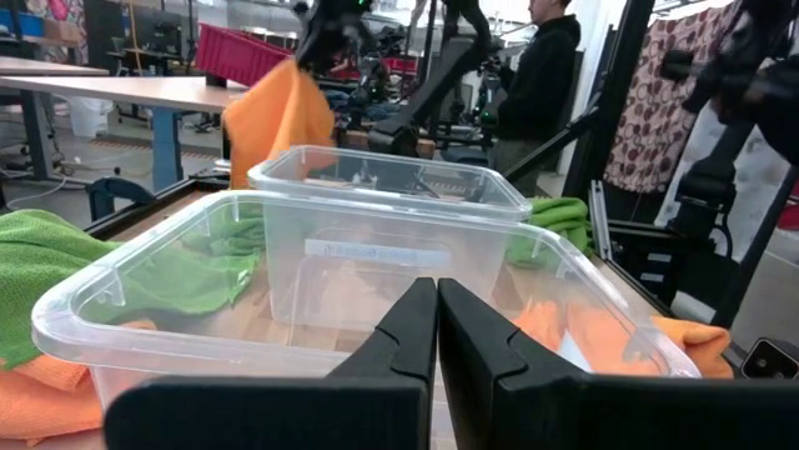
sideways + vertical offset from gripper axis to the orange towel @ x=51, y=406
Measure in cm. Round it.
Move 23 centimetres to the left and 13 centimetres down.
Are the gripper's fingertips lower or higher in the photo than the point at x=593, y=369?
In the photo, the gripper's fingertips appear higher than the point at x=593, y=369.
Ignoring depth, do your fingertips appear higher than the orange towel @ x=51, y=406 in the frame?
Yes.
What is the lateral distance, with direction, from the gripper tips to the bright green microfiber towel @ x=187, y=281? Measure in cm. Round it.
Best guess: 14 centimetres to the left.
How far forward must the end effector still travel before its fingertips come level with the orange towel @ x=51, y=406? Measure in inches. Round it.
The orange towel @ x=51, y=406: 4 inches.
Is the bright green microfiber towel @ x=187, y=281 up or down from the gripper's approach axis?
You'd move down.
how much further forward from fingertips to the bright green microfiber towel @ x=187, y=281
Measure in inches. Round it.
About 5 inches.
